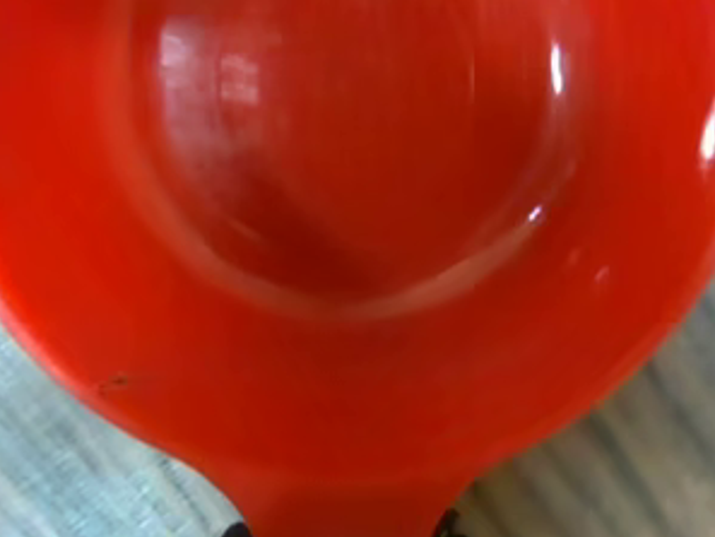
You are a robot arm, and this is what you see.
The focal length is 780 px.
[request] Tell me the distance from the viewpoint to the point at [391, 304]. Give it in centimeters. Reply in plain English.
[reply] The camera is separated from the point at [391, 304] by 9 cm.
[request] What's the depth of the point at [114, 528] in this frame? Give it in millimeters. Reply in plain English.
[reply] Looking through the camera, the point at [114, 528] is about 103 mm away.
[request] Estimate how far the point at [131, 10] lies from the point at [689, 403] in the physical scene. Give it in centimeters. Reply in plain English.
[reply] The point at [689, 403] and the point at [131, 10] sit about 8 cm from each other.
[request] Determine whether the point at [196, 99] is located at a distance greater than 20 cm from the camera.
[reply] No.
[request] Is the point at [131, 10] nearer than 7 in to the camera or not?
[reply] Yes.
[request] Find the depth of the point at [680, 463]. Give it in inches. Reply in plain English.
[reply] The range from the camera to the point at [680, 463] is 4 in.
